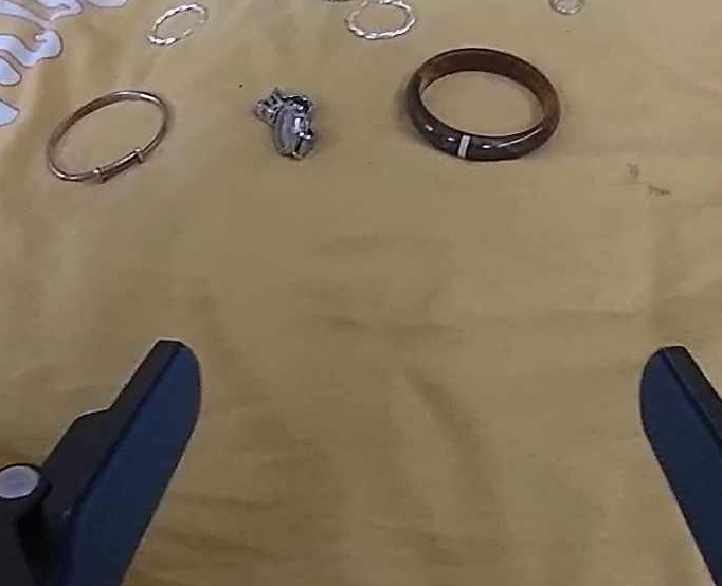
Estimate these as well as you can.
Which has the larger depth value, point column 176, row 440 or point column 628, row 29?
point column 628, row 29
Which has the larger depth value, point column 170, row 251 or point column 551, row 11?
point column 551, row 11
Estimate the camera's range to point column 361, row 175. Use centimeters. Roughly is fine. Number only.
28
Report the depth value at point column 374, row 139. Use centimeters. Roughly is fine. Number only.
30
